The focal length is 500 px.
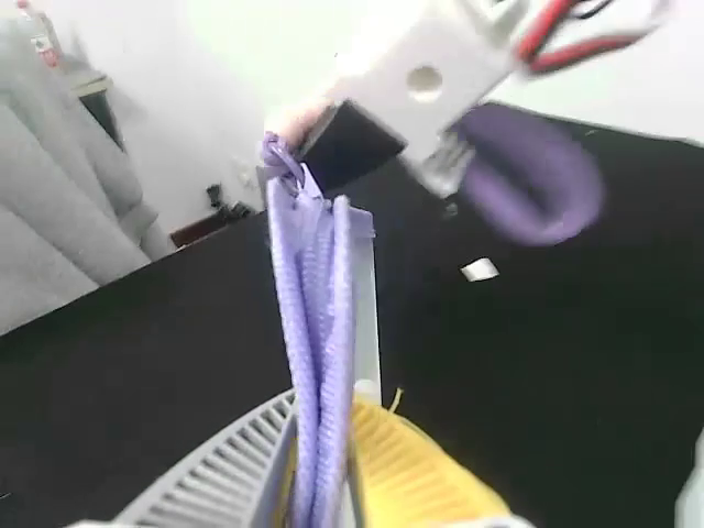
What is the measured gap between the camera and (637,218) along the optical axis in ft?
1.656

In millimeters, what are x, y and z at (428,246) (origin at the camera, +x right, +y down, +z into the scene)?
(90, -12, 512)

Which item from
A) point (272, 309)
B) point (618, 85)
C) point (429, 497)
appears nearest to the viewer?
point (429, 497)

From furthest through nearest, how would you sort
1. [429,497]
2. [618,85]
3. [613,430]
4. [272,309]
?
[618,85], [272,309], [613,430], [429,497]

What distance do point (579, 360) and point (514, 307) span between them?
0.069 metres

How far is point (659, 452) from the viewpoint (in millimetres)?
312

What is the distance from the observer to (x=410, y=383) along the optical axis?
0.378 m

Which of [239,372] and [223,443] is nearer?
[223,443]

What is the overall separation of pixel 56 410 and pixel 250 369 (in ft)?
0.506

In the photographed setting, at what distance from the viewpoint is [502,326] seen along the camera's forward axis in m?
0.416

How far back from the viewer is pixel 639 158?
59.0 centimetres

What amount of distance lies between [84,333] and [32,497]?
0.531 feet

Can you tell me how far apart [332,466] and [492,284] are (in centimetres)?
36.5

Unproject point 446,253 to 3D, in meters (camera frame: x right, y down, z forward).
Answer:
(0.106, -0.005, 0.501)

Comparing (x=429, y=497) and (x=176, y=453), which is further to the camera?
(x=176, y=453)

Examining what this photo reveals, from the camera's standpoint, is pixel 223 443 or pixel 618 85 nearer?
pixel 223 443

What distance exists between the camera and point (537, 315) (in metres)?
0.421

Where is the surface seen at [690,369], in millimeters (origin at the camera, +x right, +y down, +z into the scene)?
(250, 79, 358)

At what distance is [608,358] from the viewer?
1.234ft

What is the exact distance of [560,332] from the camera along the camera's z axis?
1.322 ft

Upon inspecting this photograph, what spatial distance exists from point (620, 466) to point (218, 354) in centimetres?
30.3

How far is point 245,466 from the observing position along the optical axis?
0.370ft

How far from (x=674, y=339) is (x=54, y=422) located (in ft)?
1.573
